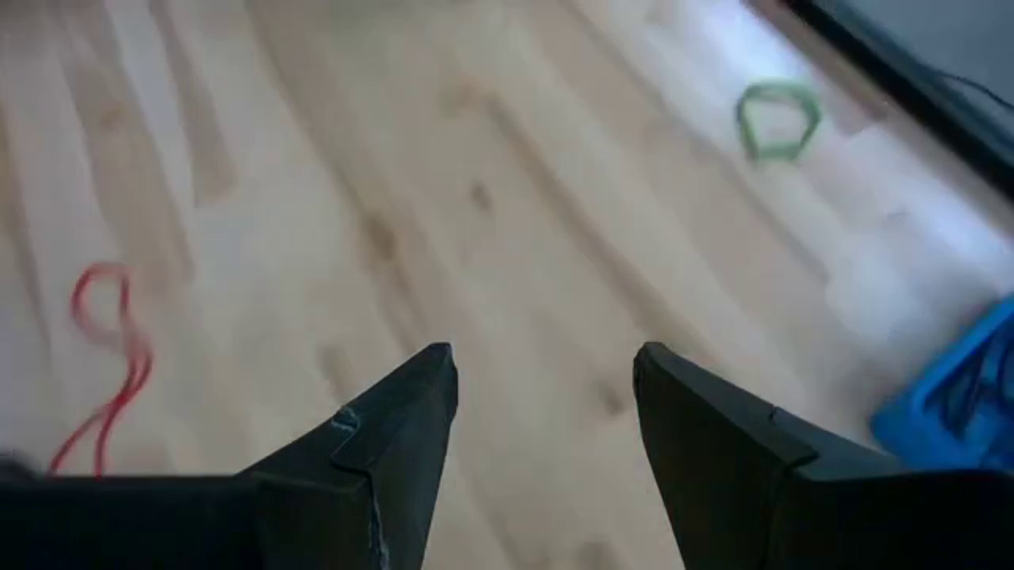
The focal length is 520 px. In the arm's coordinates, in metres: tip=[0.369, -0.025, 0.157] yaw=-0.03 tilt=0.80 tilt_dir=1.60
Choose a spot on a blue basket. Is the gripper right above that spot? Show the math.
Blue basket: at (913, 433)
Going straight down, the gripper lands at: (547, 458)
Gap right in the picture ≈ 0.157 m
Gap up in the picture ≈ 0.005 m
Picture right, in the arm's axes = (cos(yaw), sin(yaw)) = (cos(-0.03), sin(-0.03)) = (1.000, -0.030)
Picture up, in the arm's axes = (-sin(yaw), cos(yaw)) = (0.030, 1.000)
Move = gap right * picture right + gap up * picture up = 0.157 * (1.000, -0.030) + 0.005 * (0.030, 1.000) = (0.157, 0.000) m
Target = tip + move = (0.369, -0.025) + (0.157, 0.000) = (0.526, -0.025) m
Length of the move = sqrt(0.157^2 + 0.000^2) = 0.157 m
Lined up (within 0.02 m)? 0.157 >= 0.02, so no
